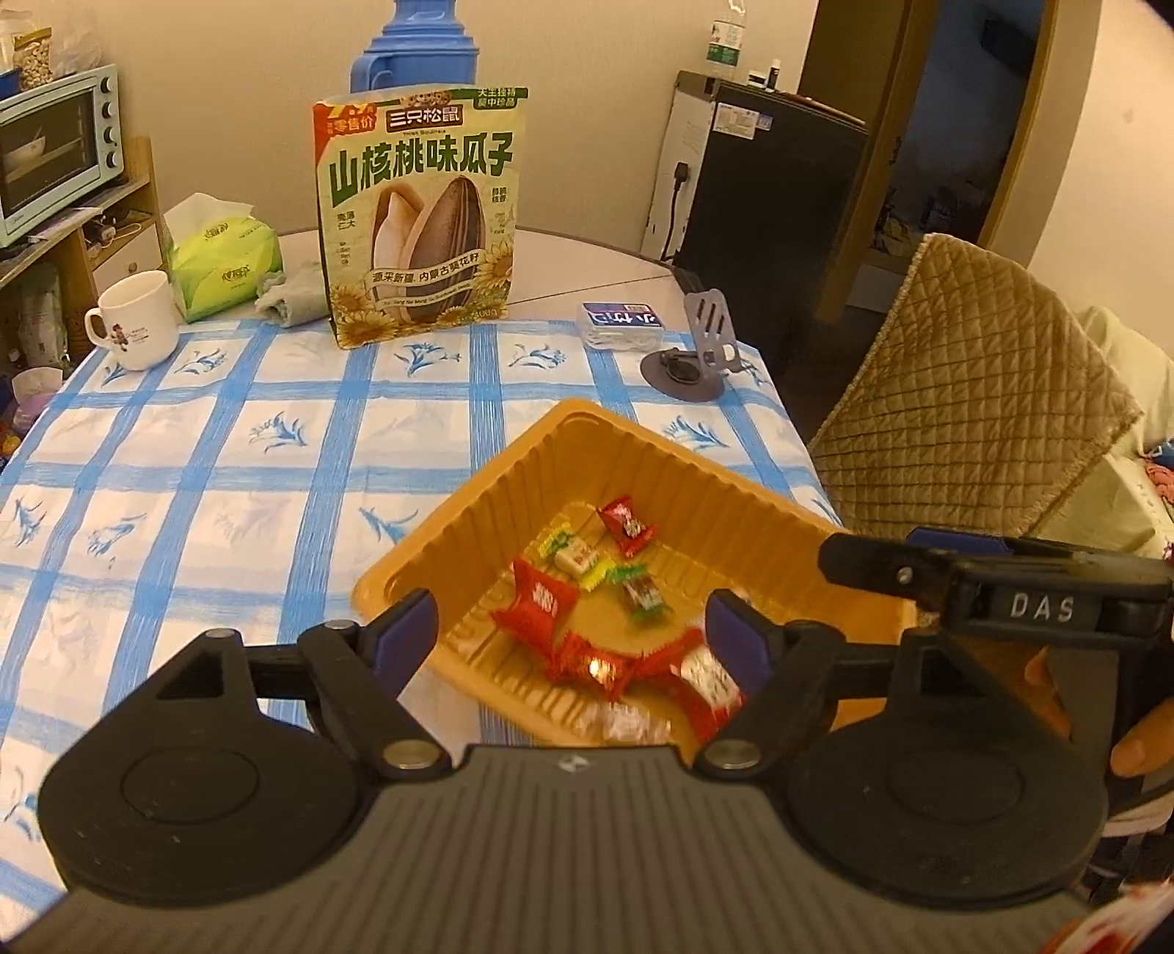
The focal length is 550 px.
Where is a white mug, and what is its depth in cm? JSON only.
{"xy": [136, 310], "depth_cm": 39.7}
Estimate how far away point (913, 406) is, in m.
0.73
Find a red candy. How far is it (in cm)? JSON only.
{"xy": [633, 534], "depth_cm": 36.8}
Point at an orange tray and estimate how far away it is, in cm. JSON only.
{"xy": [727, 531], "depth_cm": 35.9}
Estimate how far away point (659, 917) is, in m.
0.04
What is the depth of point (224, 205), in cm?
50.0
